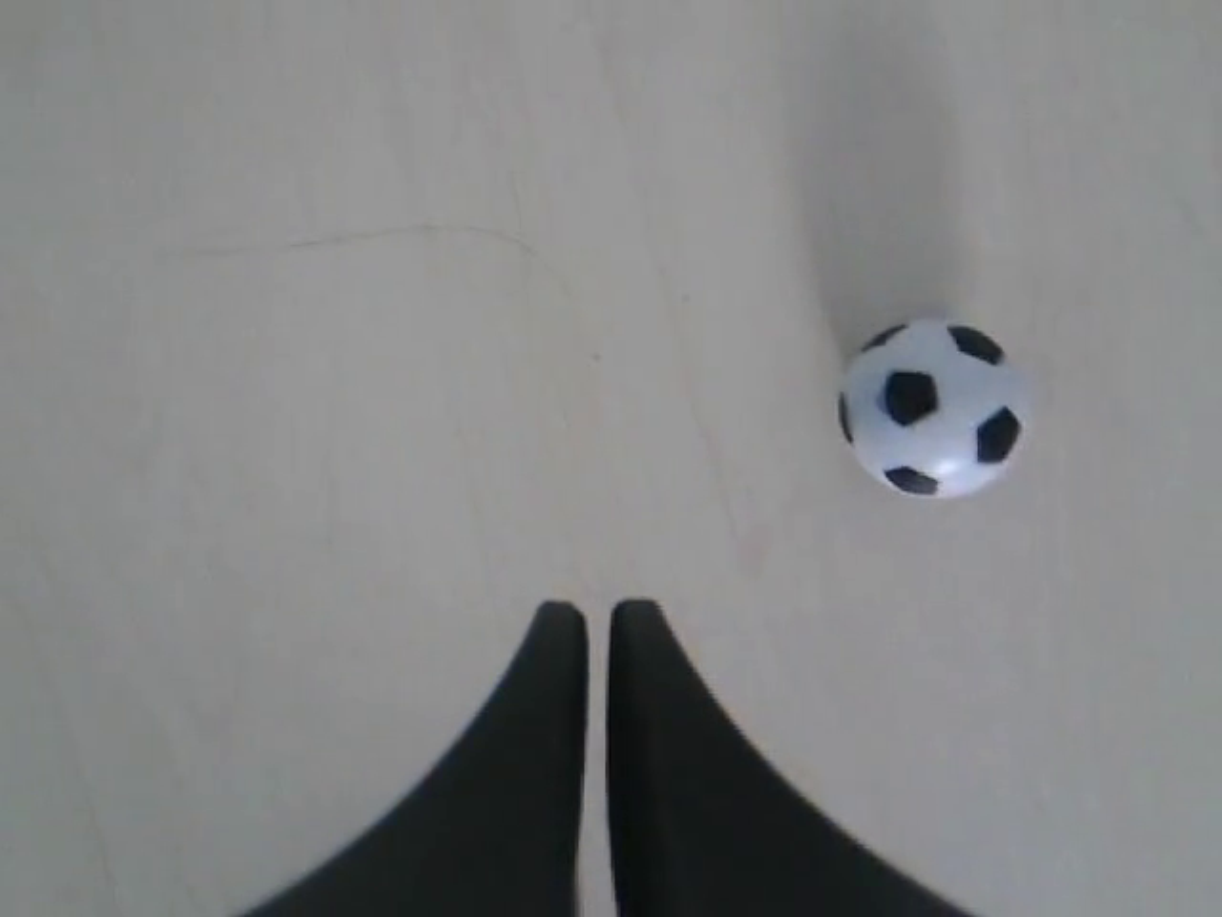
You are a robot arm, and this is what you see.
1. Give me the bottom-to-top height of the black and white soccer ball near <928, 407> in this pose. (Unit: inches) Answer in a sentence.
It stands 1.3 inches high.
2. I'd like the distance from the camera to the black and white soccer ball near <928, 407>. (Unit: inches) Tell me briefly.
Looks like 6.9 inches.
